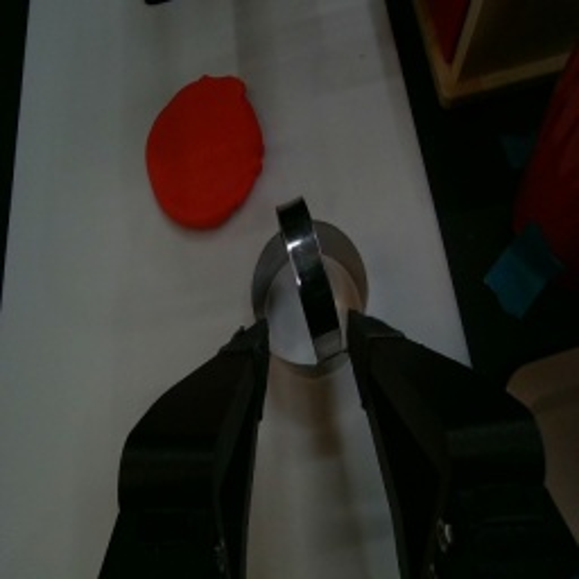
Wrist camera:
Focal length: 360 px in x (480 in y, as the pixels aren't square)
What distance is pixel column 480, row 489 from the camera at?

2.8in

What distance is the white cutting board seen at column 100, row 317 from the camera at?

8.0in

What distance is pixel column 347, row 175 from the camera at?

8.2in

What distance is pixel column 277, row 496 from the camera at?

6.7in

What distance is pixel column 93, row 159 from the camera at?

9.1in

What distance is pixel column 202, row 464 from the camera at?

2.8in

